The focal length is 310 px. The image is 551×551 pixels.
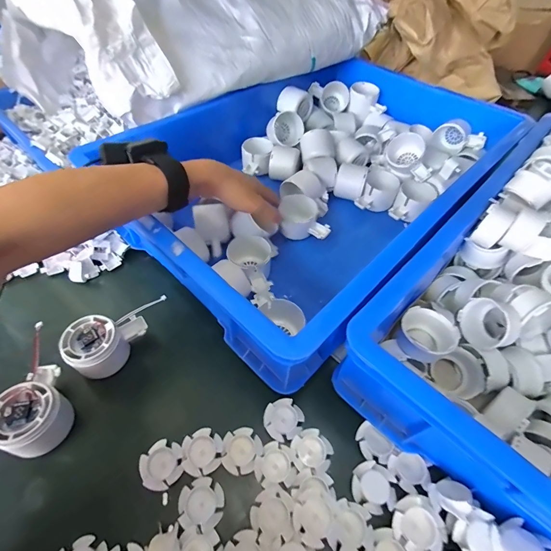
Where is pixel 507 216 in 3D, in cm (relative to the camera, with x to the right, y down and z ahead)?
(26.2, -6.6, 35.3)

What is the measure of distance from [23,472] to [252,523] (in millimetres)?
224

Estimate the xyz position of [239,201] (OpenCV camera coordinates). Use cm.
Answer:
(-4.4, -8.9, 37.8)

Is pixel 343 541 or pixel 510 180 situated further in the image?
pixel 510 180

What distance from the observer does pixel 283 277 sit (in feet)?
1.458

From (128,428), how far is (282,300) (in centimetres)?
21.7

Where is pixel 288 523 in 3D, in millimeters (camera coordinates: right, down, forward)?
(12, 219, 276)

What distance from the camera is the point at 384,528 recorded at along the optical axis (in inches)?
10.96

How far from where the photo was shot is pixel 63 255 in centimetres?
44.3

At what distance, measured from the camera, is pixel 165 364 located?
1.246ft

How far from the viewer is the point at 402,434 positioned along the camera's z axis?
0.314 m

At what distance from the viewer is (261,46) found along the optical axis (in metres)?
0.521

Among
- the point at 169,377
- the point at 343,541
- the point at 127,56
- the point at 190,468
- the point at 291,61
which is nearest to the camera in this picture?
the point at 343,541

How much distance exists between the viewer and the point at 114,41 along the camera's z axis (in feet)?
1.334

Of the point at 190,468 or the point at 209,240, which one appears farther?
the point at 209,240

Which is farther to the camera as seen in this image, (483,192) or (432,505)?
(483,192)

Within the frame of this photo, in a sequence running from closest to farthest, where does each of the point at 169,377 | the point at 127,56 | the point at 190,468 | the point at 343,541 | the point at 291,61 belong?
1. the point at 343,541
2. the point at 190,468
3. the point at 169,377
4. the point at 127,56
5. the point at 291,61

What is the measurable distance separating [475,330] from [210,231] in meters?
0.353

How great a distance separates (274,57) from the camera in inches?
20.90

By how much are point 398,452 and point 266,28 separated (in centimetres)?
64.5

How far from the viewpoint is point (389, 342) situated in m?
0.341

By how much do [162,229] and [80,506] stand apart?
28.0cm

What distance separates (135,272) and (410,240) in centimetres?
37.3
